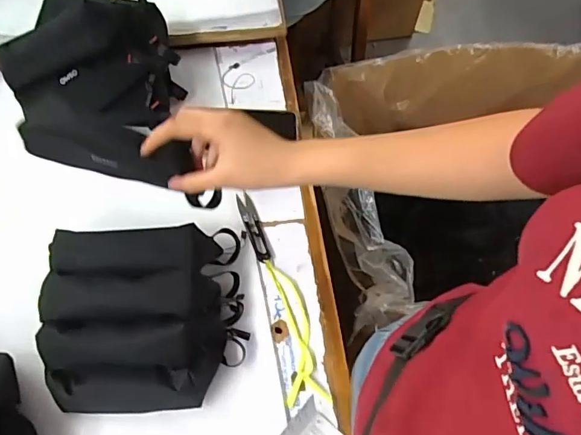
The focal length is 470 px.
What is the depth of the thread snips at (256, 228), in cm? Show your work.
Opposite edges: (243, 194), (268, 262)
True span: about 9.1 cm
Span in the image = sqrt((268 - 243)^2 + (262 - 194)^2) = 72 px
Depth = focal length * true span / span in the image = 470 * 9.1 / 72 = 59.4 cm
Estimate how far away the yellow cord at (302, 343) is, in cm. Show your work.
Opposite edges: (270, 260), (294, 407)
True span: about 17.0 cm
Span in the image = sqrt((294 - 270)^2 + (407 - 260)^2) = 149 px
Depth = focal length * true span / span in the image = 470 * 17.0 / 149 = 53.6 cm
